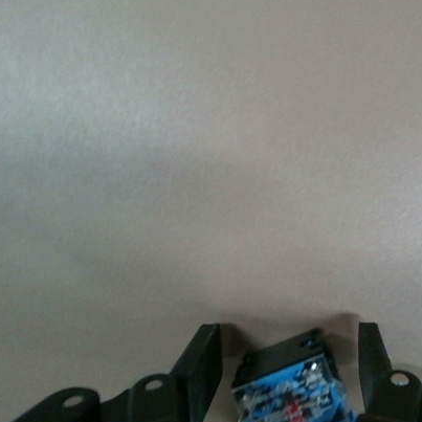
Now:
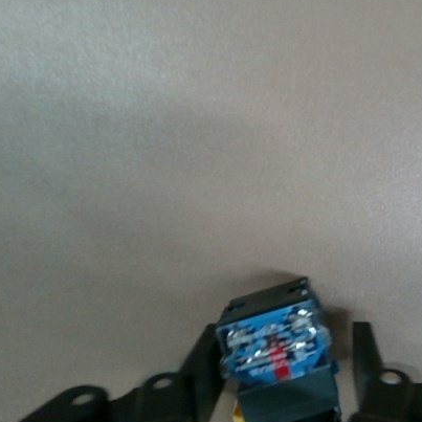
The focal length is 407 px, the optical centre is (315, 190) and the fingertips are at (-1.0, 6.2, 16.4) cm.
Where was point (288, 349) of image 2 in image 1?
[304, 406]
